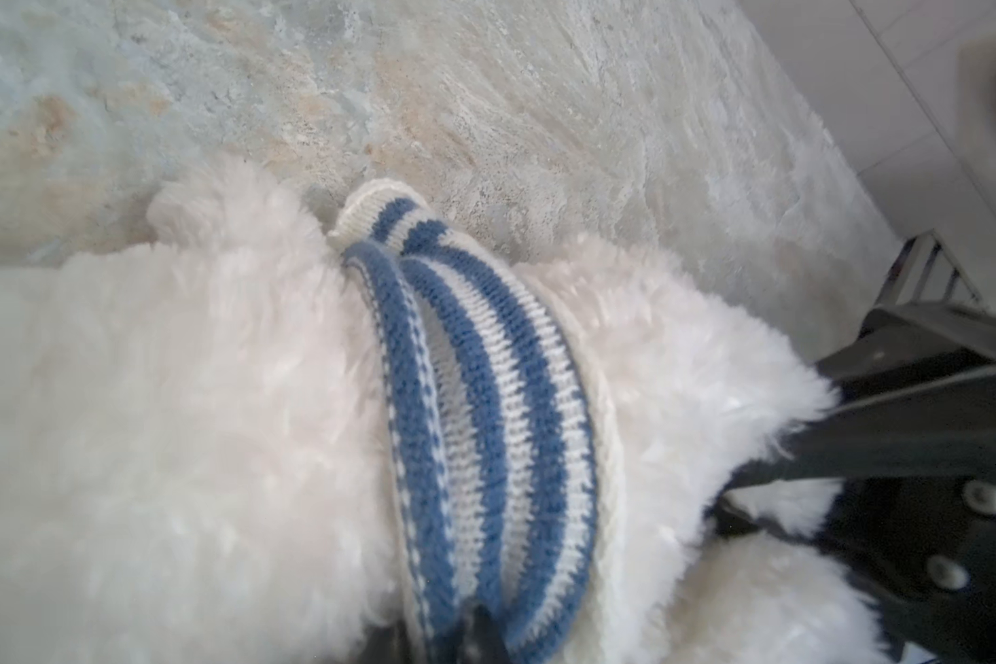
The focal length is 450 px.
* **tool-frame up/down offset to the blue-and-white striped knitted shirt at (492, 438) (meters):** up 0.038
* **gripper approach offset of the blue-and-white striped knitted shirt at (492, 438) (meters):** 0.008
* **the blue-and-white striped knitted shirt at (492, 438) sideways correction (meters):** right 0.012
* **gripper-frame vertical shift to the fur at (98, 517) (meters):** up 0.039
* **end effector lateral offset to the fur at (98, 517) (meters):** left 0.049
